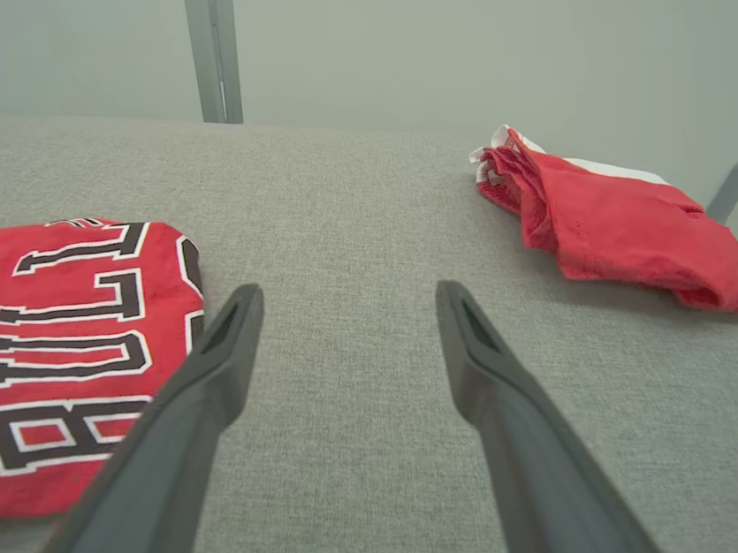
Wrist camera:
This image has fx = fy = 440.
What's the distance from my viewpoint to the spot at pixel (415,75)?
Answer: 73.8 cm.
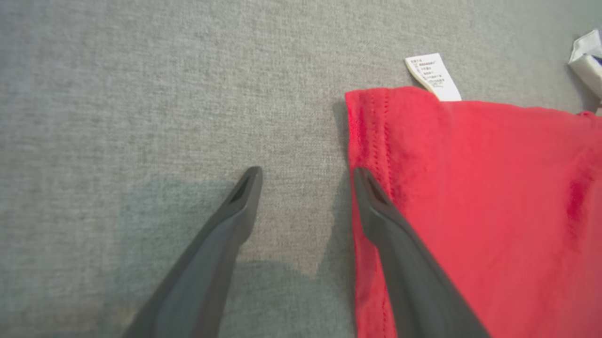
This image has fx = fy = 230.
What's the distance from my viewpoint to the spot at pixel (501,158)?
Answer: 14.0 cm.
